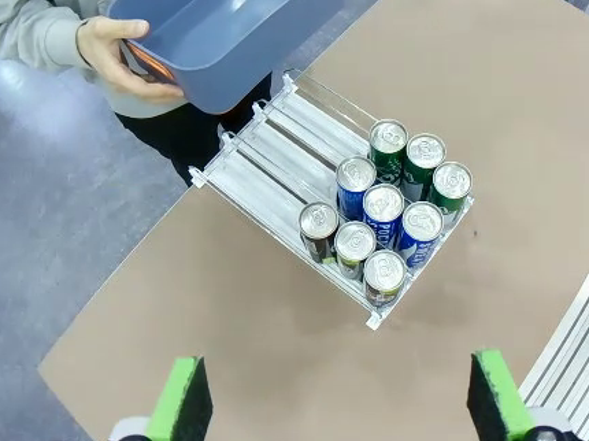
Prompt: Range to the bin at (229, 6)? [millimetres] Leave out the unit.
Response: 650

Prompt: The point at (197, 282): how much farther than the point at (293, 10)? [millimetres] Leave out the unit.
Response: 212

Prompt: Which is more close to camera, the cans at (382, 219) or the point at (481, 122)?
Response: cans at (382, 219)

